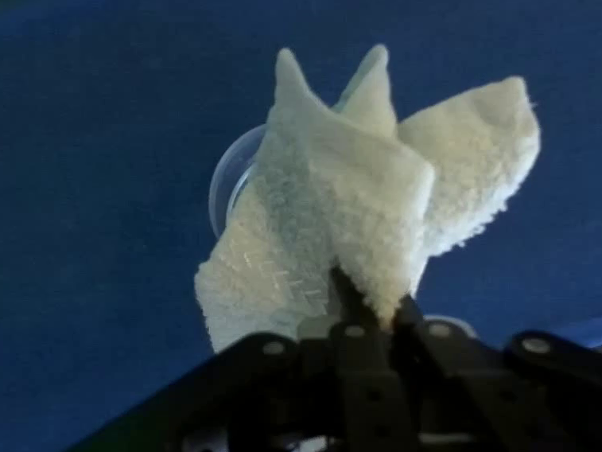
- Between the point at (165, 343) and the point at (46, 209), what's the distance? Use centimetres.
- 11.4 cm
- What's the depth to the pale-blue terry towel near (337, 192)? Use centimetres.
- Somewhere near 14.9 cm.
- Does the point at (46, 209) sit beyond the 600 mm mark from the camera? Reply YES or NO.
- NO
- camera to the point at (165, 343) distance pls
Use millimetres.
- About 380 mm.
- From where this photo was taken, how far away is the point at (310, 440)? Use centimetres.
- It's 12.5 cm away.
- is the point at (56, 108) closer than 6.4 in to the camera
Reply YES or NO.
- NO
